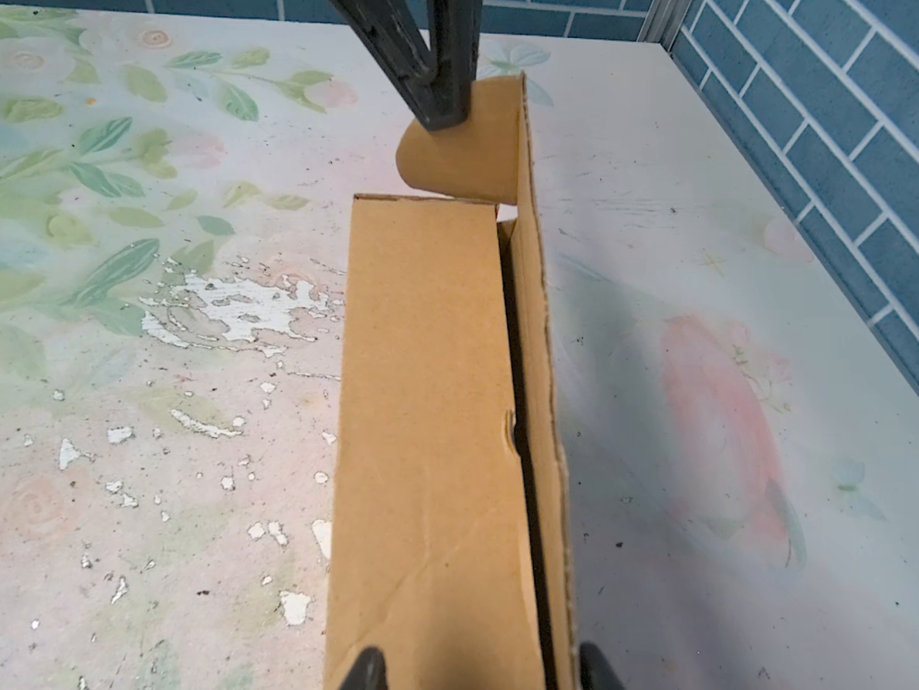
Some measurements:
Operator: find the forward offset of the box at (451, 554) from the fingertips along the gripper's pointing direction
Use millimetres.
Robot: About 29 millimetres, forward only.
